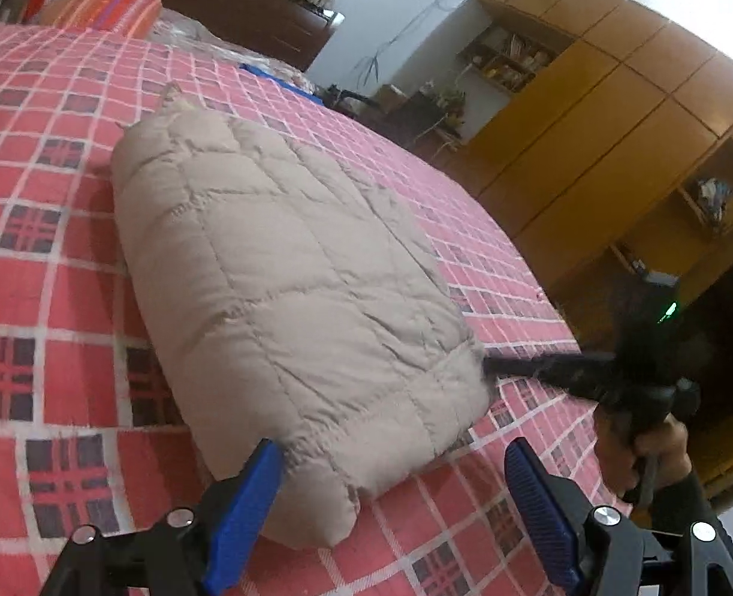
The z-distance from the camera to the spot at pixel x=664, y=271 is 1425 millimetres.
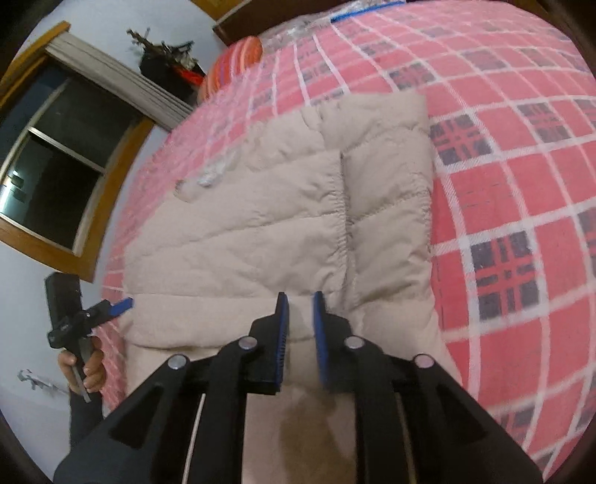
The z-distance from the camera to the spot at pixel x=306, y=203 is 143 millimetres.
